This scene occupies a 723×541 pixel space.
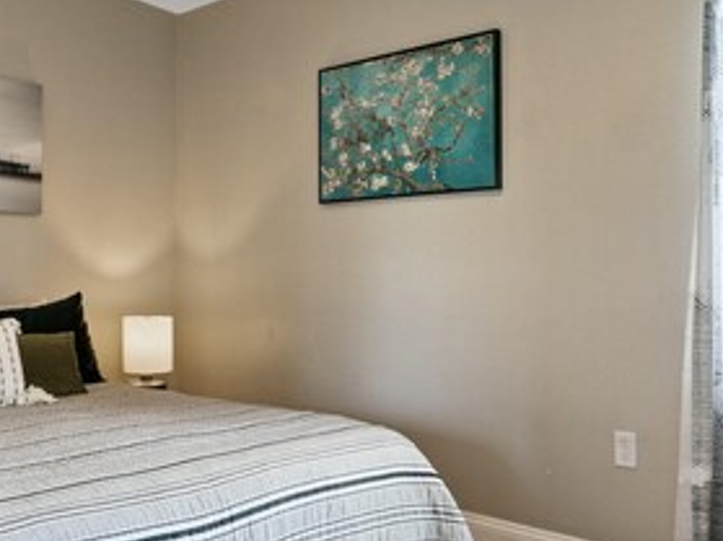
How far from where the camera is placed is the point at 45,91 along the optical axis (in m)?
3.81

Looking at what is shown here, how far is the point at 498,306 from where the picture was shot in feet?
10.3

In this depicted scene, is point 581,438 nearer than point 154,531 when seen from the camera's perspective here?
No

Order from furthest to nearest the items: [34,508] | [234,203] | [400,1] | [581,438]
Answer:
[234,203], [400,1], [581,438], [34,508]

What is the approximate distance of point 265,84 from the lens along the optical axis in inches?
157

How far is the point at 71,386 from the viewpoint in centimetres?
310

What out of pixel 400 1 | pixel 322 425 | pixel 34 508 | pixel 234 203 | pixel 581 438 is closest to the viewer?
pixel 34 508

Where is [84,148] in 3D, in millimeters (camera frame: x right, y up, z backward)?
(-1387, 602, -3980)

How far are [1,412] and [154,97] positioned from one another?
7.14ft

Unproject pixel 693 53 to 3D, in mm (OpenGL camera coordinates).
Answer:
(1062, 697, -2697)

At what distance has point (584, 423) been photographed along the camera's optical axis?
2923 millimetres

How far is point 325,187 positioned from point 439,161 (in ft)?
2.06

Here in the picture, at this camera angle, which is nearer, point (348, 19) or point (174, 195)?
point (348, 19)

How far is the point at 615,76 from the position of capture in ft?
9.41

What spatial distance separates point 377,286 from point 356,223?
301 millimetres

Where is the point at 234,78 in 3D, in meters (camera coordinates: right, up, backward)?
(-0.66, 0.97, -4.14)

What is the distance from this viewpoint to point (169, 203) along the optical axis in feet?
14.4

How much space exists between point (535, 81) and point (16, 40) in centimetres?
236

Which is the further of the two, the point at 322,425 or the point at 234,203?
the point at 234,203

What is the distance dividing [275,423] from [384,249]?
1.22 m

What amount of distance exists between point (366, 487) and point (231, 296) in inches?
81.5

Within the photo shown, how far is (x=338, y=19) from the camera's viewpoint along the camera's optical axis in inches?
146

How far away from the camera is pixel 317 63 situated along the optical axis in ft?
12.4
